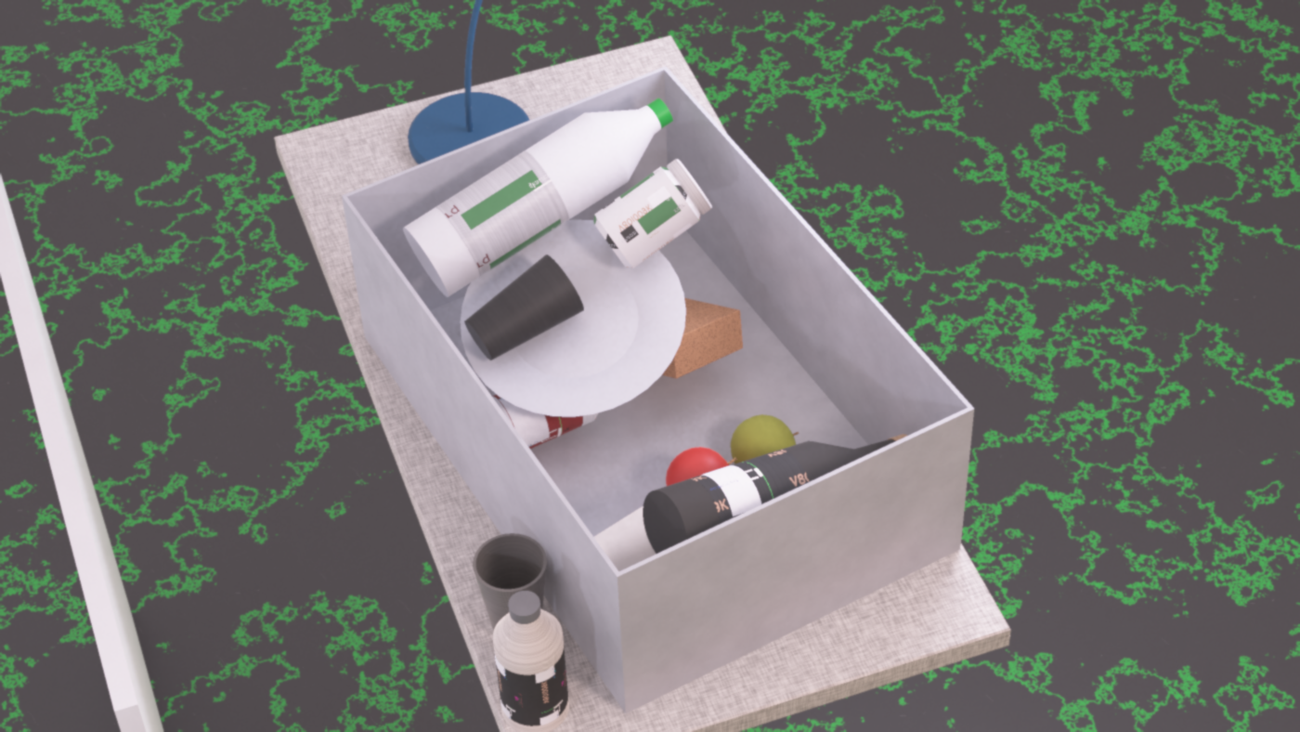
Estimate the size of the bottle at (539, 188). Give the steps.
Actual span ≈ 31.8 cm
Edges: (421, 264), (666, 108)
Span in pixels = √((666 − 421)² + (264 − 108)²) = 290 px
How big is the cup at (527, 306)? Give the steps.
Actual span ≈ 11.7 cm
Edges: (476, 341), (568, 280)
Span in pixels = √((568 − 476)² + (341 − 280)²) = 110 px
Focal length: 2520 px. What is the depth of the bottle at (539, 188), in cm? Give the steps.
Distance = focal length × actual span ÷ span in pixels = 2520 × 31.8 ÷ 290 = 276.3 cm
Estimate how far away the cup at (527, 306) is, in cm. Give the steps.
Distance = focal length × actual span ÷ span in pixels = 2520 × 11.7 ÷ 110 = 268.0 cm
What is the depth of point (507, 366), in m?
2.68
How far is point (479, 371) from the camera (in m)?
2.67
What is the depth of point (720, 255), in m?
2.89
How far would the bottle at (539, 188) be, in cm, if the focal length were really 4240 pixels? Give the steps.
Distance = focal length × actual span ÷ span in pixels = 4240 × 31.8 ÷ 290 = 464.9 cm
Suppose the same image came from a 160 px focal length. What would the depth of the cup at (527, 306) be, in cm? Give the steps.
Distance = focal length × actual span ÷ span in pixels = 160 × 11.7 ÷ 110 = 17.0 cm
